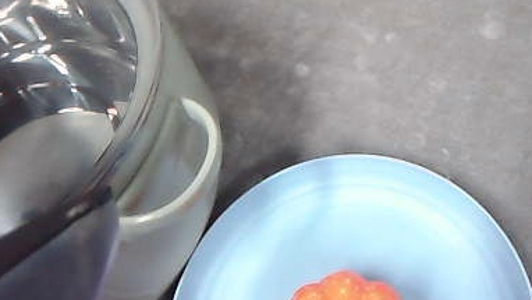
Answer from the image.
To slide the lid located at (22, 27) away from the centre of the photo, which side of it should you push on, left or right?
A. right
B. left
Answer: A. right
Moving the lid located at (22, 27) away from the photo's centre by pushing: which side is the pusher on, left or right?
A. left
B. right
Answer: B. right
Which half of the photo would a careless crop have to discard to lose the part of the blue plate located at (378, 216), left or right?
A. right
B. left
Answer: A. right
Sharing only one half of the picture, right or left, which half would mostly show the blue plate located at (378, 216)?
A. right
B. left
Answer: A. right
